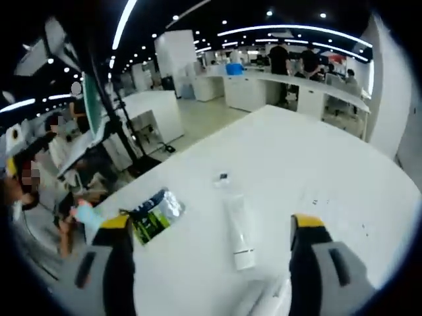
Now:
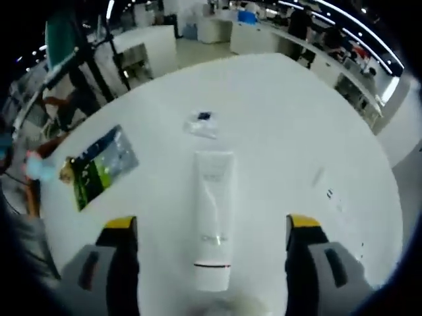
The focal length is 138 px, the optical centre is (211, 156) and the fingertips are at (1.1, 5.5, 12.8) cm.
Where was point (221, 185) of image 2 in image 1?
[241, 214]
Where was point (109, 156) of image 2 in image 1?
[164, 208]
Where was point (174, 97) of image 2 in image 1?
[200, 165]
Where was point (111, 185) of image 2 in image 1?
[169, 226]
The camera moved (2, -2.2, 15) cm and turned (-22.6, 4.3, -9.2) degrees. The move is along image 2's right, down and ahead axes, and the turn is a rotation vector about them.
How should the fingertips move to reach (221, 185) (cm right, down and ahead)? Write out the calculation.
In image 1: (241, 214)
Lens distortion: too large to triangulate
Depth ≈ 18.4 cm
Right of the camera = (x − centre x) × depth ÷ focal length = (221 − 211) × 18.4 ÷ 138 = 1.3 cm
Down from the camera = (y − centre y) × depth ÷ focal length = (185 − 156) × 18.4 ÷ 138 = 3.9 cm
From the fingertips = (right, down, depth) − fingertips = (1.3, 3.9, 18.4) − (1.1, 5.5, 12.8) = (0.2, -1.6, 5.6) cm
Is that point where the fingertips would close? no
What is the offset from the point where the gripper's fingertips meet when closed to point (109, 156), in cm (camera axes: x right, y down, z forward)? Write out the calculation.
In image 1: (164, 208)
Lens distortion: too large to triangulate
Depth ≈ 19.7 cm
Right of the camera ≈ -18.1 cm
Down from the camera ≈ 0.0 cm
From the fingertips = (right, down, depth) − fingertips = (-18.1, 0.0, 19.7) − (1.1, 5.5, 12.8) = (-19.2, -5.5, 6.9) cm
Is that point where the fingertips would close? no
